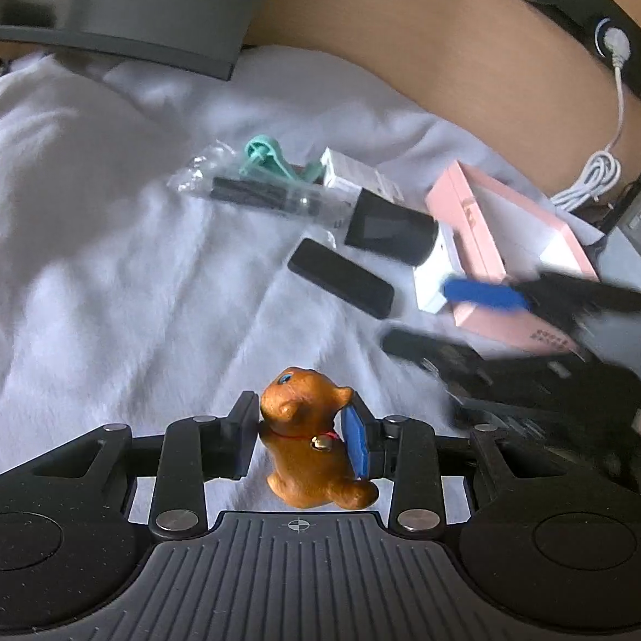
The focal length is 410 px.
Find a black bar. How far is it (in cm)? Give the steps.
Location: (340, 278)
Endpoints: (294, 251), (392, 305)
Span in pixels = √((392 − 294)² + (305 − 251)²) = 112 px
Actual span ≈ 8.6 cm
Depth = focal length × actual span ÷ span in pixels = 410 × 8.6 ÷ 112 = 31.5 cm
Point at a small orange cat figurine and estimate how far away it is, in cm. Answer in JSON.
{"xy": [309, 442], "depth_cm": 12.2}
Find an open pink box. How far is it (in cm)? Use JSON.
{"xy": [504, 230], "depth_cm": 46.5}
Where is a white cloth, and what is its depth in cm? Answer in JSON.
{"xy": [49, 246], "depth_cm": 22.4}
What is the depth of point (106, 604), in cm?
4.1
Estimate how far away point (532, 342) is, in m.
0.33
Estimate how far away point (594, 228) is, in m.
0.45
